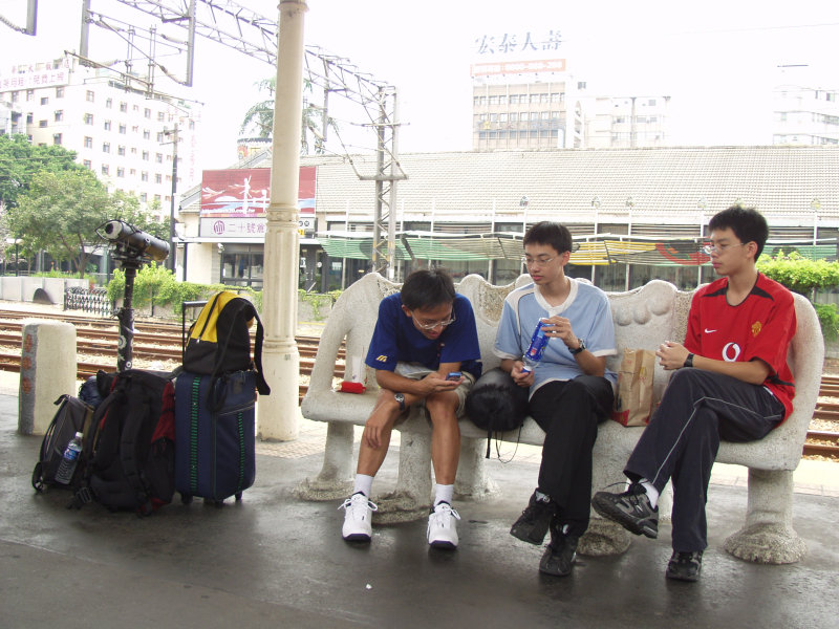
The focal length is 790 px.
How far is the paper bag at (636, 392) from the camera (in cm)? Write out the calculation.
Endpoints: (640, 349), (630, 426)
Real span: about 34.5 cm
Apparent span = sqrt((640 - 630)^2 + (426 - 349)^2) = 78 px
Depth = focal length * real span / apparent span = 790 * 34.5 / 78 = 349.4 cm
